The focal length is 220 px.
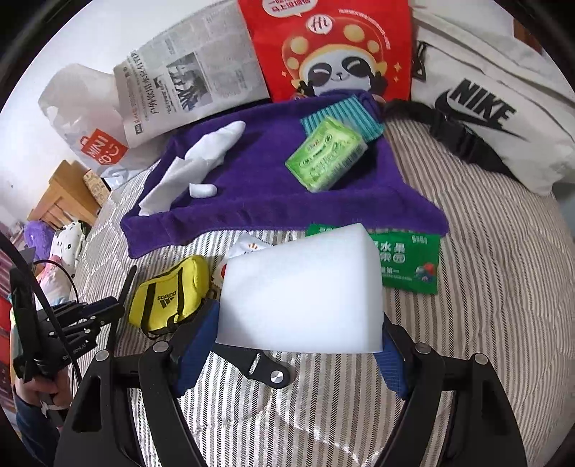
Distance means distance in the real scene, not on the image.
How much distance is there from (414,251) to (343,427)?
15.5 centimetres

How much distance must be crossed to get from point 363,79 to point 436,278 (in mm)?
288

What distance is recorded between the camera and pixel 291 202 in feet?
0.62

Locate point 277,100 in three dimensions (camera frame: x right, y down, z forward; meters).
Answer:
(-0.024, -0.234, 0.305)

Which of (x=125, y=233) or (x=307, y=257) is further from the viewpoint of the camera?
(x=125, y=233)

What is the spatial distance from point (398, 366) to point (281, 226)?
171 millimetres

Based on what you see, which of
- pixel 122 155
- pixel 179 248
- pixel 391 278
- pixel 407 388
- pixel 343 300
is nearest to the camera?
pixel 407 388

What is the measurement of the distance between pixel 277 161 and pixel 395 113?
204 mm

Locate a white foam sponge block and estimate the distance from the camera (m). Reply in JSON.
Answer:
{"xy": [302, 287], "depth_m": 0.092}

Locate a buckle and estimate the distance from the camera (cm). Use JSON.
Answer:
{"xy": [262, 366], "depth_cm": 15.8}

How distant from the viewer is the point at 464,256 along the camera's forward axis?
0.16m

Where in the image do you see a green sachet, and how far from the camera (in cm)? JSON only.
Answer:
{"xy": [410, 266], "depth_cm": 16.6}

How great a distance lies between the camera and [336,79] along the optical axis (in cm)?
25.6

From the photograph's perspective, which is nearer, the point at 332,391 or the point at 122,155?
the point at 332,391

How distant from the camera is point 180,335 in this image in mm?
73

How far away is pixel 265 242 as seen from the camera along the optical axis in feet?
0.71

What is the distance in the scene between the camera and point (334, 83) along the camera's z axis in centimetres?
26.2

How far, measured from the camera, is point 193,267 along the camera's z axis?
187 mm

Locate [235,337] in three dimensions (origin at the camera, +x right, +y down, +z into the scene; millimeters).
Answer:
(-26, 43, 94)

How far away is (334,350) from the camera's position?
0.08m
